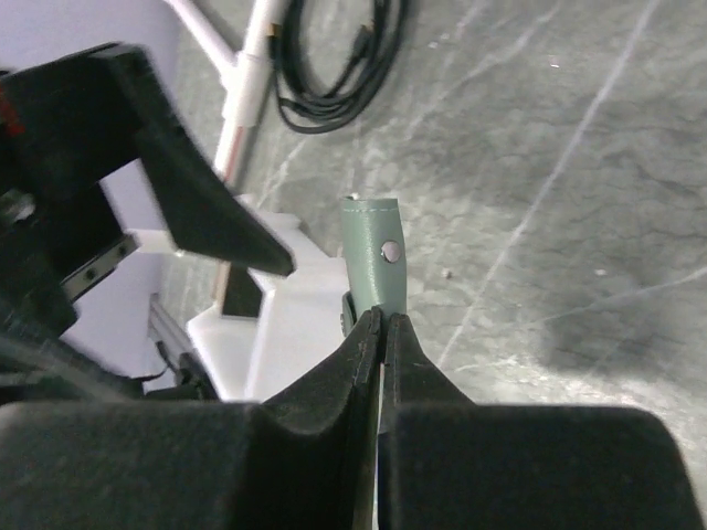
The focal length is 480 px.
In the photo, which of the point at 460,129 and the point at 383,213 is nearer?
the point at 383,213

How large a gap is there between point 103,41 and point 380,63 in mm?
557

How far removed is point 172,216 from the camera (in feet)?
0.824

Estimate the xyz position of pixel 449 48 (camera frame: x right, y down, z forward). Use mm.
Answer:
(59, -133, 288)

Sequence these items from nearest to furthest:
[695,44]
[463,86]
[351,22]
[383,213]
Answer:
1. [383,213]
2. [695,44]
3. [463,86]
4. [351,22]

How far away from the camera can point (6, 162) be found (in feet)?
0.676

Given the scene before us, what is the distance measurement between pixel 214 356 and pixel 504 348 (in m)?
0.245

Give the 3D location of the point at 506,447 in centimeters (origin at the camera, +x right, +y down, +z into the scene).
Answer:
(1.0, 1.2, 3.0)

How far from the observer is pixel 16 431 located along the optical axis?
1.36 inches

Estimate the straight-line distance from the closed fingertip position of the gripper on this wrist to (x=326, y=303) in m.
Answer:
0.189

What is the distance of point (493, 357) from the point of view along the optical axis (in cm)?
26.1

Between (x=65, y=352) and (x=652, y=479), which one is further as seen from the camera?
(x=65, y=352)

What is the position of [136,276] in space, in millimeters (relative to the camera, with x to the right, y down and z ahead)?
(-353, 19, 826)

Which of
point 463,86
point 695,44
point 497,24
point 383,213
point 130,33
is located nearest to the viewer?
point 383,213

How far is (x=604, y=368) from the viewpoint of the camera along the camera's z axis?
8.22 inches

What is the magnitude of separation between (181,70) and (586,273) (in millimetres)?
695

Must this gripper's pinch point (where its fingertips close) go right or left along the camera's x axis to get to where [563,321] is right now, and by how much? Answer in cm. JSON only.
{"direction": "right", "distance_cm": 9.3}

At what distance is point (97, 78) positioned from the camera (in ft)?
0.718

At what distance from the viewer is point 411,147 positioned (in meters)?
0.317

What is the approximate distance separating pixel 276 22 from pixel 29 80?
29.1cm

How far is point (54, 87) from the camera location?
20.4cm

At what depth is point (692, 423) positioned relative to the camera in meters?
0.179

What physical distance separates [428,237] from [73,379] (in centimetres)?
20.3

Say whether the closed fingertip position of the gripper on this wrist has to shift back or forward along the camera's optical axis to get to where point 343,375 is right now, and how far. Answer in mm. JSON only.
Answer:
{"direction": "back", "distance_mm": 56}

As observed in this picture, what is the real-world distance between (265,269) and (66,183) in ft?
0.298

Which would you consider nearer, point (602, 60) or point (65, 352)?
point (65, 352)

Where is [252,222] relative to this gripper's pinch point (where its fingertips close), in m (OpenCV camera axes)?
(-0.057, -0.038, 0.083)
